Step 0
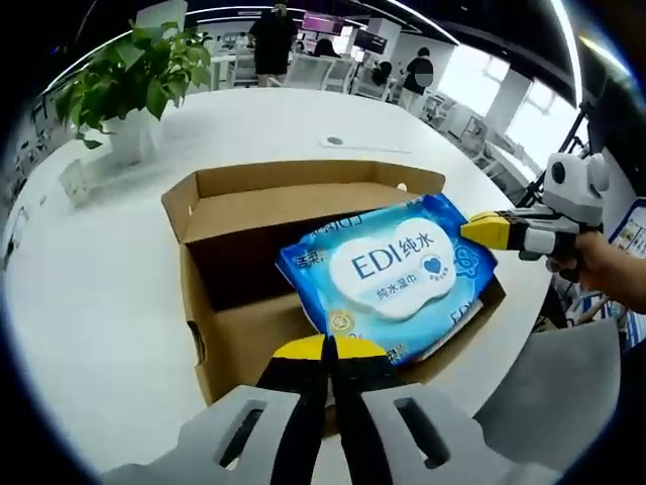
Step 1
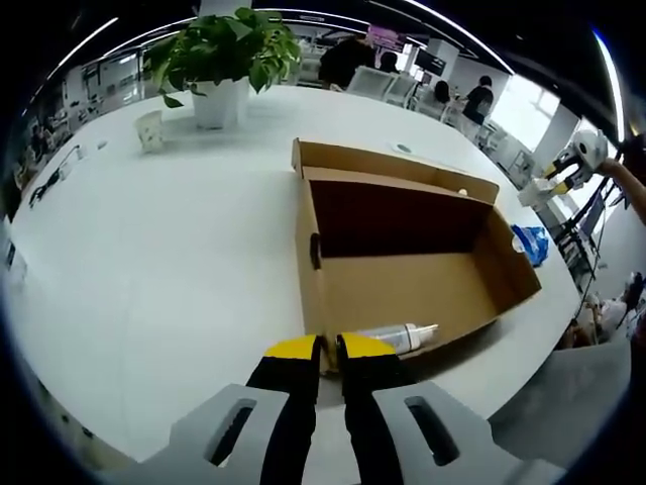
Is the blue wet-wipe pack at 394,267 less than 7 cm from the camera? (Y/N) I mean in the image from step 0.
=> N
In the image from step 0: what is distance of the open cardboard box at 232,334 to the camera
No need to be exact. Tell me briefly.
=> About 18 cm from the camera.
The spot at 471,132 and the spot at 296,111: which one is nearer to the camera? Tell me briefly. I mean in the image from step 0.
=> The spot at 296,111 is closer to the camera.
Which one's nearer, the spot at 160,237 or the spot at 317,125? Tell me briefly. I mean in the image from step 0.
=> That's the spot at 160,237.
